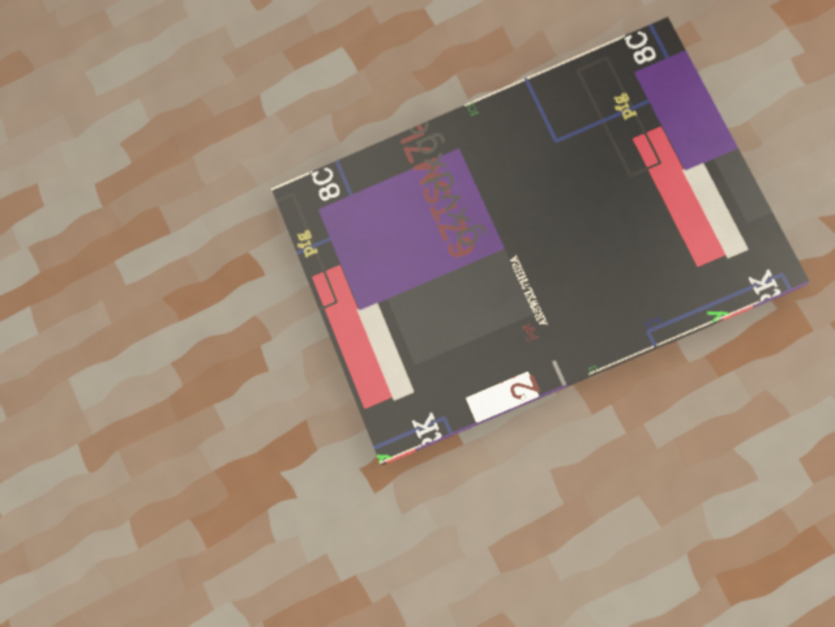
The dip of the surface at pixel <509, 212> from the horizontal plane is 0 deg.
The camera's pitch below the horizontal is 79 deg.
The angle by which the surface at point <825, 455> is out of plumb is 90 deg.
